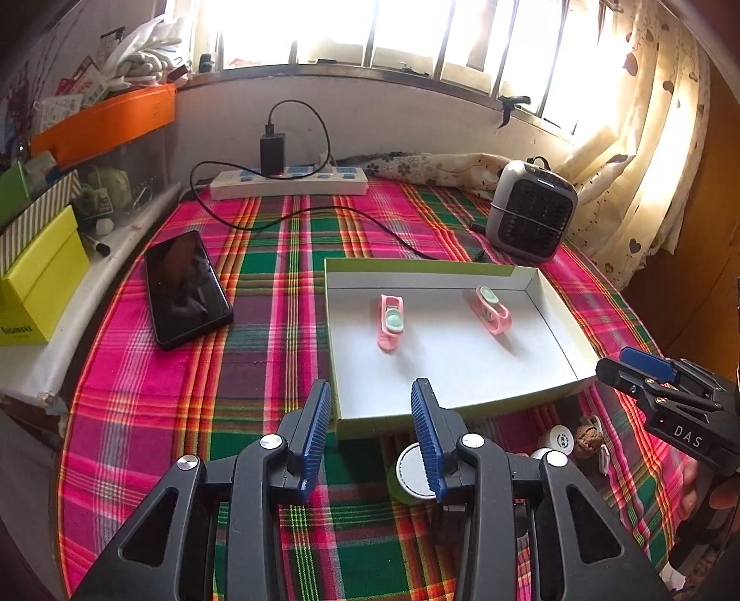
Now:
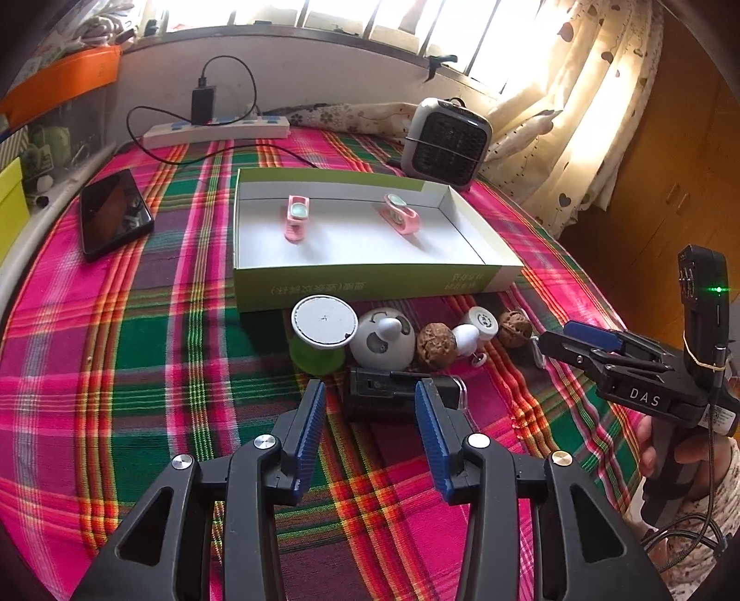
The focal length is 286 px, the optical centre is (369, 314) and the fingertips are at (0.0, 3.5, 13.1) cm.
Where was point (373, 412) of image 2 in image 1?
[456, 540]
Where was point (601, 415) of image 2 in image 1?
[646, 509]
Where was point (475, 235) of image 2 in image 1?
[563, 332]
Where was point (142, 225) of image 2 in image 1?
[220, 317]
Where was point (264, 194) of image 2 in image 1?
[353, 284]
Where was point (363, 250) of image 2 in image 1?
[457, 360]
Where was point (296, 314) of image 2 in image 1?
[400, 465]
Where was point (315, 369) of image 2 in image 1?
[410, 501]
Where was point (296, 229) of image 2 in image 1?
[390, 338]
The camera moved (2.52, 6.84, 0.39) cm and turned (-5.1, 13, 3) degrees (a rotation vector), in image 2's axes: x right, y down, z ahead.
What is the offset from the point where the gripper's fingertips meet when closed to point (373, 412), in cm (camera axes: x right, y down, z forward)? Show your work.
Same point in image 1: (456, 540)
Lens distortion: too large to triangulate
Estimated depth ~ 13.4 cm
Right of the camera ~ 0.2 cm
Down from the camera ~ 4.8 cm
Offset = (right, down, depth) - fingertips = (0.2, 4.8, 13.4) - (0.0, 3.5, 13.1) = (0.2, 1.3, 0.3) cm
Between the fingers? maybe
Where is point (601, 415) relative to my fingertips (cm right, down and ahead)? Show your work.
Same point in image 1: (646, 509)
Lens distortion: too large to triangulate
Estimated depth ~ 19.1 cm
Right of the camera ~ 22.0 cm
Down from the camera ~ 9.6 cm
Offset = (right, down, depth) - fingertips = (22.0, 9.6, 19.1) - (0.0, 3.5, 13.1) = (22.0, 6.1, 6.0) cm
Between the fingers? no
